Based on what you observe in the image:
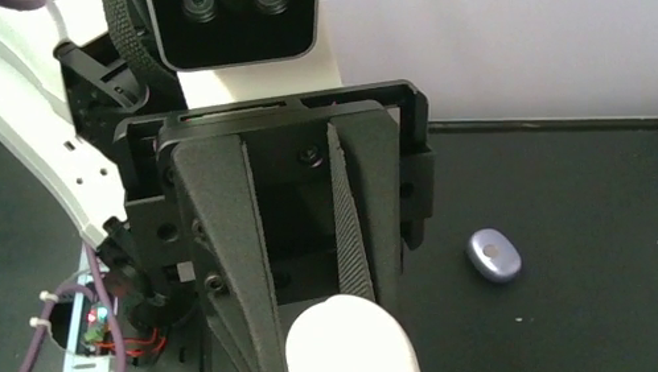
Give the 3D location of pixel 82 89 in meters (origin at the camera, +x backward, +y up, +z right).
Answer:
(-0.298, 0.049, -0.126)

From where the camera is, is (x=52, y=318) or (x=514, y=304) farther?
(x=514, y=304)

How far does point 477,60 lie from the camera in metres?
0.77

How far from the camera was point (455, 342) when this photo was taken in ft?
1.80

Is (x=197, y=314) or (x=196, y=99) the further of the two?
(x=197, y=314)

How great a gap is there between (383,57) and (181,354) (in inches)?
17.51

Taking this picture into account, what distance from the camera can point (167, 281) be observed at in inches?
7.85

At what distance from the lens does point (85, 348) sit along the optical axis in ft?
1.68

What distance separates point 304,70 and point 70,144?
0.29m

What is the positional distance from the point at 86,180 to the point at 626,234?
0.58m

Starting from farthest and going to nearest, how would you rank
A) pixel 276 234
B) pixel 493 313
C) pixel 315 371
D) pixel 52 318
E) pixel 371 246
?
pixel 493 313 > pixel 52 318 > pixel 276 234 > pixel 371 246 > pixel 315 371

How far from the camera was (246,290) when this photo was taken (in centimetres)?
14.3

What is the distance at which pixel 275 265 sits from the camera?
187mm

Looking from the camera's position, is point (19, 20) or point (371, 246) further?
point (19, 20)

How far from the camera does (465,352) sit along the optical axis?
54.3 cm

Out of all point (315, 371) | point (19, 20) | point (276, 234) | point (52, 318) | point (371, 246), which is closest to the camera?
point (315, 371)

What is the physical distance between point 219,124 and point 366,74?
0.61 meters

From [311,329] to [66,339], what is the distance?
460 millimetres

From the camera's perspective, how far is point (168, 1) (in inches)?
5.44

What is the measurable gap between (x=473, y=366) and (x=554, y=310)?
11.6 centimetres

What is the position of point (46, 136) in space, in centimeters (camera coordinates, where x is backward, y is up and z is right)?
(-41.3, 3.5, -20.1)

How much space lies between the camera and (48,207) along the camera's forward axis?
612mm

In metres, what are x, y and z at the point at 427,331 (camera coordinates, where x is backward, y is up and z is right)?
(-0.555, -0.144, 0.097)
